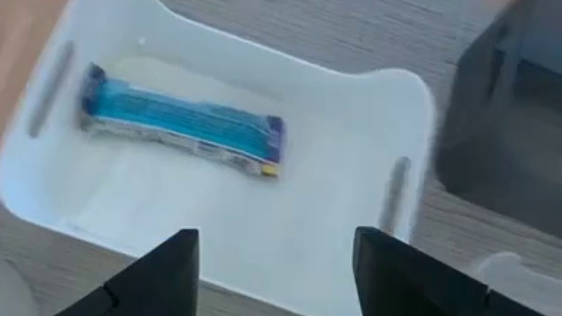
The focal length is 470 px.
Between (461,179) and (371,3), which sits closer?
(461,179)

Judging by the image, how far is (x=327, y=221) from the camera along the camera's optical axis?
1.019ft

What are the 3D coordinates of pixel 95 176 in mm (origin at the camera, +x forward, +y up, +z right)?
(282, -11, -116)

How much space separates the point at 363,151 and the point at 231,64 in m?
0.104

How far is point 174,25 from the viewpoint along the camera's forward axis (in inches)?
10.68

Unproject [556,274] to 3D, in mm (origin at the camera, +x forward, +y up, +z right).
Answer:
(344, -80, 186)

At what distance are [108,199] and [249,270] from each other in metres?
0.098

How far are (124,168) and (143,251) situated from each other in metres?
0.056

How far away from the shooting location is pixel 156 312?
0.225 feet

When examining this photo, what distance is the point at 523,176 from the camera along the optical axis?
0.276 metres

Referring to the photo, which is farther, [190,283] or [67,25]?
[67,25]

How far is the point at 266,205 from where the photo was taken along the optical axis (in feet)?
0.995

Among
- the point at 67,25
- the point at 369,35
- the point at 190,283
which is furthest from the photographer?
the point at 369,35

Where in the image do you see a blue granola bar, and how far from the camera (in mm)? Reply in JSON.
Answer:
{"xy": [183, 129], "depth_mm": 281}

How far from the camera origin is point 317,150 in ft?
1.059

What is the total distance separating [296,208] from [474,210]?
0.127m

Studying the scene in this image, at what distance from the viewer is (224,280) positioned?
284 millimetres

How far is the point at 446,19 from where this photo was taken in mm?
380
